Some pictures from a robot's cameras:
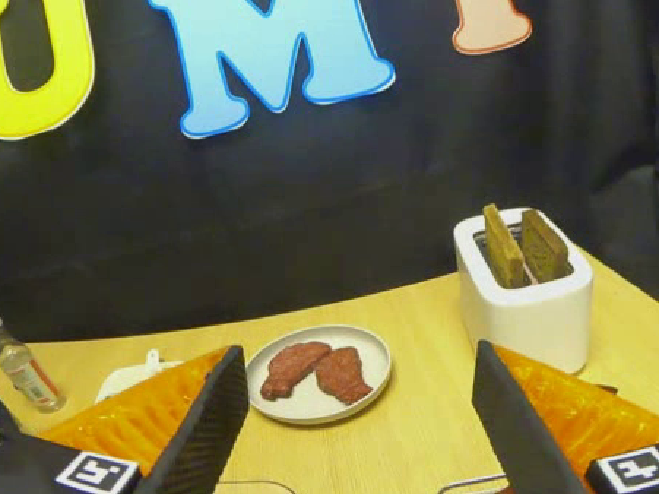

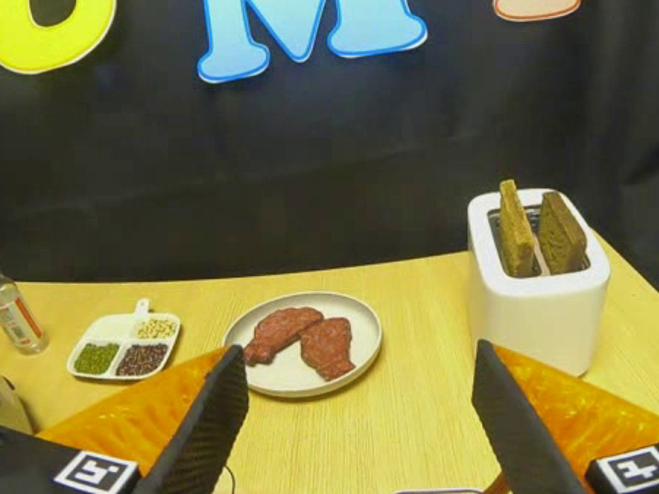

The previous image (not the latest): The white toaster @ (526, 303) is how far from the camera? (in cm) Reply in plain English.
43.6 cm from the camera.
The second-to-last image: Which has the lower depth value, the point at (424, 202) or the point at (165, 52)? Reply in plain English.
The point at (165, 52).
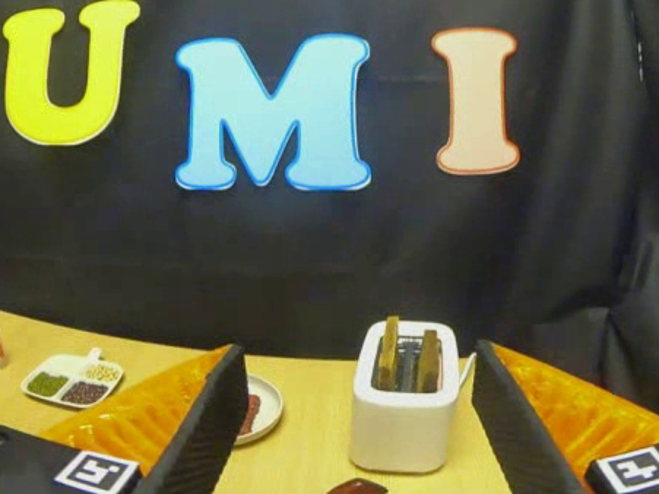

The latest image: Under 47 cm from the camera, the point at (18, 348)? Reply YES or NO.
NO
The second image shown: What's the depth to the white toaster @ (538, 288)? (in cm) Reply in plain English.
That's 38.7 cm.
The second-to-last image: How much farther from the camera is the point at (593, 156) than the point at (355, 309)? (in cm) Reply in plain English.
by 12.6 cm
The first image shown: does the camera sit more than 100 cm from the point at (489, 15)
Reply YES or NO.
NO
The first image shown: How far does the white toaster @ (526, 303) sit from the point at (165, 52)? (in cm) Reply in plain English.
My estimate is 65.2 cm.
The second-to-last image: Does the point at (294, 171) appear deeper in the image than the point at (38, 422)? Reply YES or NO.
YES
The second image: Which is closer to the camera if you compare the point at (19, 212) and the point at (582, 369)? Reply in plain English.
I'd say the point at (582, 369).
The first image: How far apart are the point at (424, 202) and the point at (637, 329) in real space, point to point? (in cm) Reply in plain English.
Around 44.2 cm, point to point.
